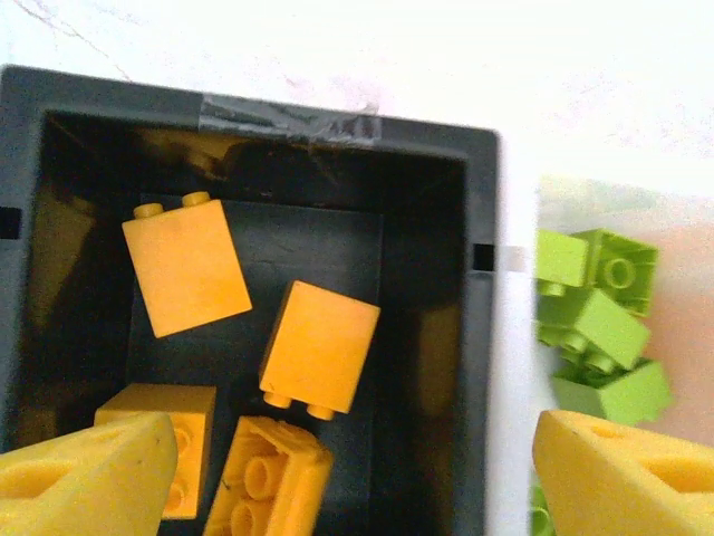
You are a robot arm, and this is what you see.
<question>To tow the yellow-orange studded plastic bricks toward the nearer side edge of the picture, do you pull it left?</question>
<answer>Yes.</answer>
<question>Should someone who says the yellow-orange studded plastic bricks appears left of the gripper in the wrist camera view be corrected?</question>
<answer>No.</answer>
